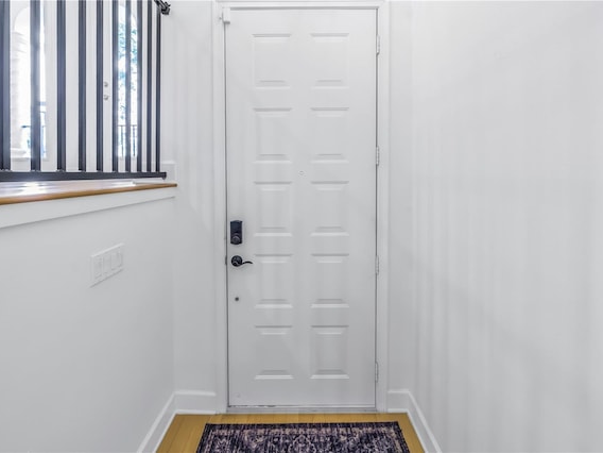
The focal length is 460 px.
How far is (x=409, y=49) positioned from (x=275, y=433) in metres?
2.22

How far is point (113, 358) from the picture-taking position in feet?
5.84

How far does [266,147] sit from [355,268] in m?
0.86

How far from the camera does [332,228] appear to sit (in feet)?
8.57

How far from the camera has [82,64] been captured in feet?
5.44

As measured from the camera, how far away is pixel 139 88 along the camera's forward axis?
227cm

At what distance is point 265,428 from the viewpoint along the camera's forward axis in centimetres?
249

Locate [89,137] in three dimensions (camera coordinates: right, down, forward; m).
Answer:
(-0.98, -0.41, 2.14)

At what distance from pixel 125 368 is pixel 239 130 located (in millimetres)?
1364

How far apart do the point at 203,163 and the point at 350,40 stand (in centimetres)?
107

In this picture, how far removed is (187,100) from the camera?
2566 millimetres

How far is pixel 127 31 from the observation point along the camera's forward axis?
2.11m

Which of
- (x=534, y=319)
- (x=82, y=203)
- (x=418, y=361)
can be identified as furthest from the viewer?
(x=418, y=361)

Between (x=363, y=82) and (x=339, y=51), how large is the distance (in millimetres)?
220

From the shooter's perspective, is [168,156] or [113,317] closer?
[113,317]

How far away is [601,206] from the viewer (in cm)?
94

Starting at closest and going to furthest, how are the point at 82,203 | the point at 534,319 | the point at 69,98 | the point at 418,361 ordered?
the point at 534,319 < the point at 82,203 < the point at 69,98 < the point at 418,361

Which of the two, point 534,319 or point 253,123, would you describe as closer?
point 534,319

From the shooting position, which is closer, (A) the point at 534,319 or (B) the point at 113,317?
(A) the point at 534,319

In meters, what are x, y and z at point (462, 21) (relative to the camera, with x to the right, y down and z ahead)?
(0.63, -0.80, 1.76)

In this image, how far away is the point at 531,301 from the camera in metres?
1.22

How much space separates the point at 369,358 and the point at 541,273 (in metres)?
1.62

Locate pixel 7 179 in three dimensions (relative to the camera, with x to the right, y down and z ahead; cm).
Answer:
(-75, -12, 119)
